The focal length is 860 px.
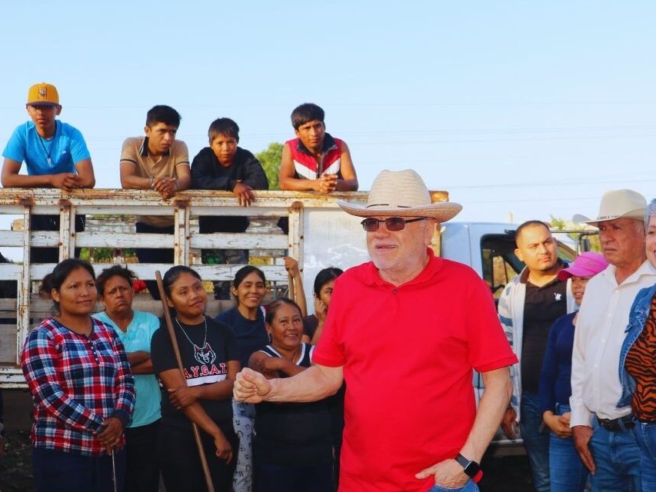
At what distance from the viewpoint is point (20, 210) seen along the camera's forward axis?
6328 millimetres

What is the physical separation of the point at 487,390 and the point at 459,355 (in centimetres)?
18

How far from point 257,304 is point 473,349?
2.91m

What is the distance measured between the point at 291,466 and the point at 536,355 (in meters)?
1.77

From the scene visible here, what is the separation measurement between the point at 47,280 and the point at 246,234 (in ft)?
5.43

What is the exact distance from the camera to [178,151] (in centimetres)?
718

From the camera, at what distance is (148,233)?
659 cm

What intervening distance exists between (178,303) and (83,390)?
950 mm

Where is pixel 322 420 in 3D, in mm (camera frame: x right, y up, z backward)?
(-31, -1010, -4977)

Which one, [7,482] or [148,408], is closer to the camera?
[148,408]

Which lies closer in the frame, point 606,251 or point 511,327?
point 606,251

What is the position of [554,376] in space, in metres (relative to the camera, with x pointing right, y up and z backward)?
(1.31, -0.76, -4.98)

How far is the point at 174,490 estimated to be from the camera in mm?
5336

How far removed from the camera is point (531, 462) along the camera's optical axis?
5.48 meters

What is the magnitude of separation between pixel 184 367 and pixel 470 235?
2.92 metres

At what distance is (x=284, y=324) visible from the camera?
17.4ft

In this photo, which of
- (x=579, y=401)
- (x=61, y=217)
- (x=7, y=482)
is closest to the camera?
(x=579, y=401)

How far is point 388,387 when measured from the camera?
3368 millimetres

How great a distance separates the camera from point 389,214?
357cm

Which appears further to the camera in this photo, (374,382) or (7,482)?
(7,482)

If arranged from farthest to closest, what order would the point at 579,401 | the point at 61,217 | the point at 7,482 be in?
the point at 7,482 → the point at 61,217 → the point at 579,401

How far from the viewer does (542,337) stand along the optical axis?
5593 millimetres

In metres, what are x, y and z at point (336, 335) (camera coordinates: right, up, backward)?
(0.04, -0.37, -3.60)
